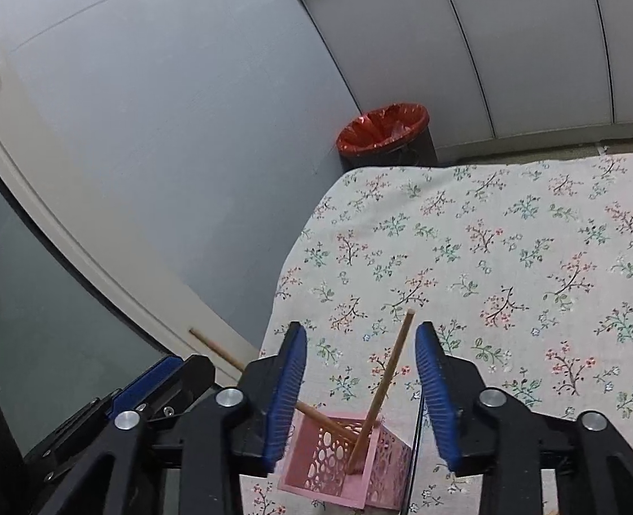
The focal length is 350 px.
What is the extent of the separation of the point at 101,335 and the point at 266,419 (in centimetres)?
34.6

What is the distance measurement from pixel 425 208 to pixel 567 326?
285mm

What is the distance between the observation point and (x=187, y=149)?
0.559 m

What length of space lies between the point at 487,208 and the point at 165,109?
0.542 metres

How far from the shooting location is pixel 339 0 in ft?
2.553

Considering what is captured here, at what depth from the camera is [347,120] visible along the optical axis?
0.992 metres

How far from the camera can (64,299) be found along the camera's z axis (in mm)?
297

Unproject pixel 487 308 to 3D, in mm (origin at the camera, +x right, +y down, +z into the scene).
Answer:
(190, 58, 354)

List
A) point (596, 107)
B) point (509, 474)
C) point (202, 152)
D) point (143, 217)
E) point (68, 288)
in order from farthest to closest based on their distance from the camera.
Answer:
point (596, 107), point (202, 152), point (143, 217), point (68, 288), point (509, 474)

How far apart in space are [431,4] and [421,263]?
2.387 feet

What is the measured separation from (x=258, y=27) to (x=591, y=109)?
3.068 feet

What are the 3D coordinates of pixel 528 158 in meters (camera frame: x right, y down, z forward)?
(0.637, -0.301, 0.885)

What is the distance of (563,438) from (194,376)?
153 mm

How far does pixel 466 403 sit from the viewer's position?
0.073 m

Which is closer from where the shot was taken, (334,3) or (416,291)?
(416,291)

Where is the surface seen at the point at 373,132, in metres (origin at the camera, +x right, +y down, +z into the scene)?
(0.157, -0.356, 0.943)

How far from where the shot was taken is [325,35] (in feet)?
2.888

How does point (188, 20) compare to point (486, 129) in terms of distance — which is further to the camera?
point (486, 129)

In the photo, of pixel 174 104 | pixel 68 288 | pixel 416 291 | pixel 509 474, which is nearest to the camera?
pixel 509 474

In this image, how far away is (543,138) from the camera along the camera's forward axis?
33.12 inches

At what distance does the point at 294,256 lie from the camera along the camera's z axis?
1.787 ft

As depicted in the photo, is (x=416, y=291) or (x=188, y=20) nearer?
(x=416, y=291)

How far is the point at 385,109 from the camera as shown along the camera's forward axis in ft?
3.053
